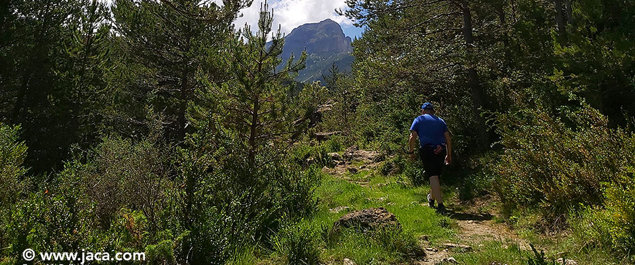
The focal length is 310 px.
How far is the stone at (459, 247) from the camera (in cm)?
348.6
